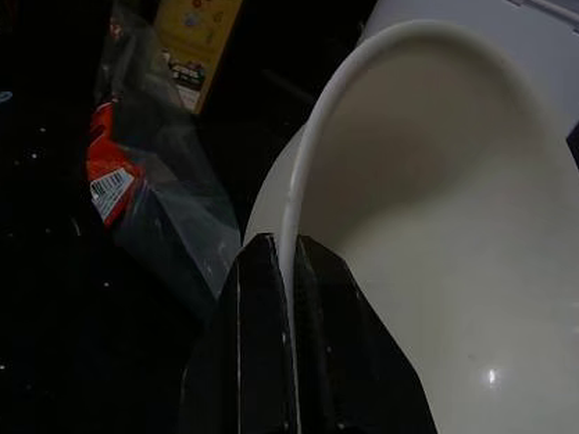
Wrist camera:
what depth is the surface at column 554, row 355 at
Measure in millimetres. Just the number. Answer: 176
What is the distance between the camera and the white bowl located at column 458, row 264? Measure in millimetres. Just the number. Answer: 179
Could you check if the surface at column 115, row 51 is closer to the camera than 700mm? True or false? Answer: true
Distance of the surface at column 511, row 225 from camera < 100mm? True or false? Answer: false
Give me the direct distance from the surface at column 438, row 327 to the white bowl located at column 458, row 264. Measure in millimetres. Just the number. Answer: 20
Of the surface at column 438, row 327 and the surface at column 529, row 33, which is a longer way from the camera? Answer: surface at column 529, row 33
